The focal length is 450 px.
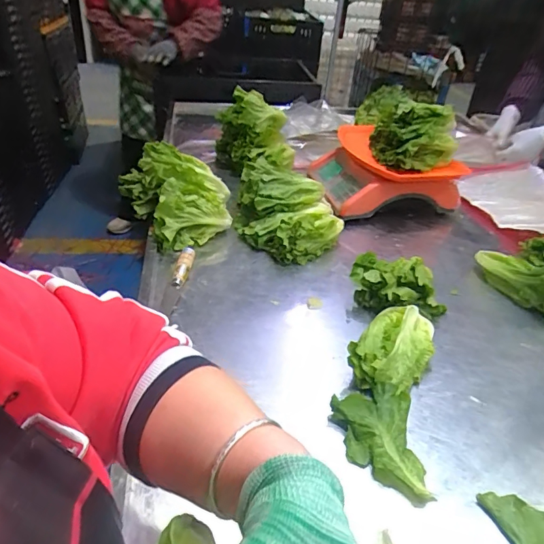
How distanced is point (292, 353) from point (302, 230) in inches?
10.00

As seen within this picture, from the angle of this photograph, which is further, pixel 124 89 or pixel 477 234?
pixel 124 89

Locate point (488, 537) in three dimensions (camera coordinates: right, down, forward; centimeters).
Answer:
(22.5, 27.6, 47.1)

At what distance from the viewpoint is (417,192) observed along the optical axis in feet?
3.274

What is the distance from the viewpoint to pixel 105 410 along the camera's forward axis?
295mm

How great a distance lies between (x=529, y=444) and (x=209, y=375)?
473 mm

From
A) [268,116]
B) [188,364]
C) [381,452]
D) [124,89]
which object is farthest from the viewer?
[124,89]

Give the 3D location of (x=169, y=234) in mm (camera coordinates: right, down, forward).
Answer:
(-187, -68, 828)

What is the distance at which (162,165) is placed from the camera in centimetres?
91.1

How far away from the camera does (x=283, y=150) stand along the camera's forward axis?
44.90 inches

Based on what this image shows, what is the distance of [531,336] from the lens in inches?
29.50

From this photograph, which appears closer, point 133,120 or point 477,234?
point 477,234

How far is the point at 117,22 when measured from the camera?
1.761 metres

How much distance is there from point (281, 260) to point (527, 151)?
0.856m

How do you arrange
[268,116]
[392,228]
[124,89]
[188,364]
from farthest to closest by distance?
[124,89] → [268,116] → [392,228] → [188,364]

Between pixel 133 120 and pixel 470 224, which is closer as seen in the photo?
pixel 470 224

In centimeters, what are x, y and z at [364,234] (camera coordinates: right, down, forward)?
(19.9, -8.1, 97.4)

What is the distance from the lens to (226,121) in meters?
1.131

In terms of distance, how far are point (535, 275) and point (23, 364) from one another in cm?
80.3

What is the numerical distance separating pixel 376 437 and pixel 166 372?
0.315 m

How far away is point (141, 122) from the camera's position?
2.076 m

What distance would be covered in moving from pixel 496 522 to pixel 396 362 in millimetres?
209

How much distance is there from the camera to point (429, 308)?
0.746 meters
